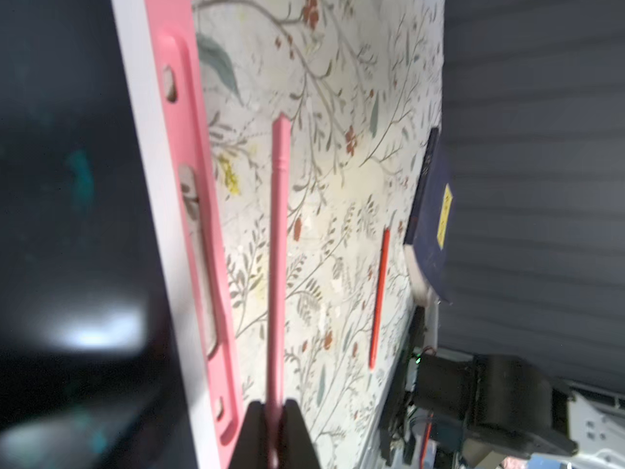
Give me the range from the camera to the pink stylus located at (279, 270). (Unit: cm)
7.5 cm.
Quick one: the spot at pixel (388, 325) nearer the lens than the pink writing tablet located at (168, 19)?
No.
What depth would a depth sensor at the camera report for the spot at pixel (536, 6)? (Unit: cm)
47.6 cm.
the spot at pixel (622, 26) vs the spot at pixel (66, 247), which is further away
The spot at pixel (622, 26).
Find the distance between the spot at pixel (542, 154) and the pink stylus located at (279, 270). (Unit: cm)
59.6 cm.
